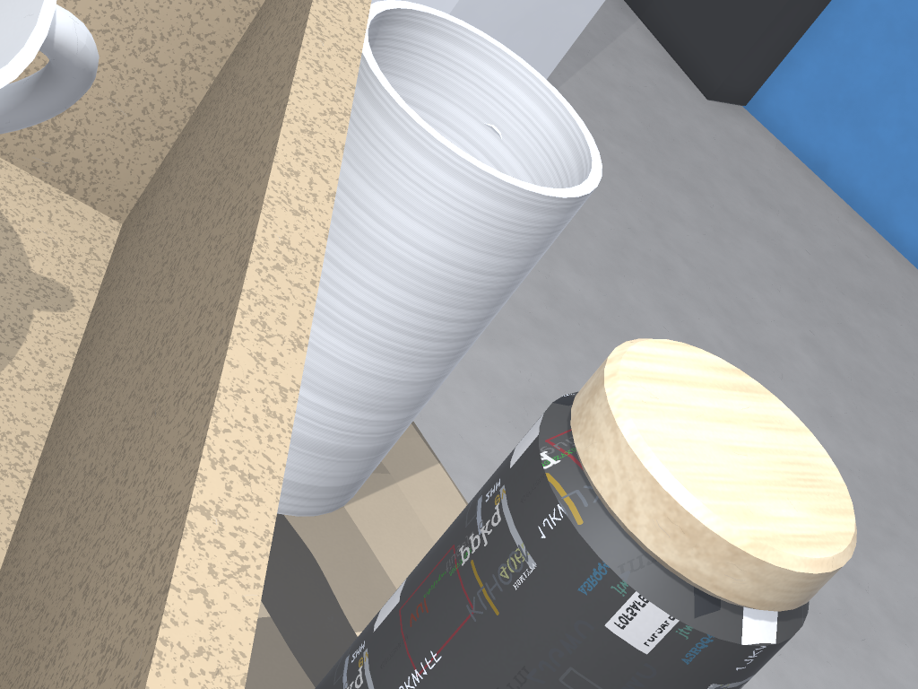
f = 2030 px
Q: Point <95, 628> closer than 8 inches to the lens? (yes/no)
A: no
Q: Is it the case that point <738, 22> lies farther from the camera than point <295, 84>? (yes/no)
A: yes
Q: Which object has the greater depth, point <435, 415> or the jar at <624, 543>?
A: point <435, 415>
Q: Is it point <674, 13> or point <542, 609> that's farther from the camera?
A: point <674, 13>
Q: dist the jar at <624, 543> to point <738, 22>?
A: 100.8 inches
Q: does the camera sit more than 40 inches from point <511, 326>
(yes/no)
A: yes
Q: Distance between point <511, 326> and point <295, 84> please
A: 66.6 inches
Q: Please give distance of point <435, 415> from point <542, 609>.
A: 59.5 inches
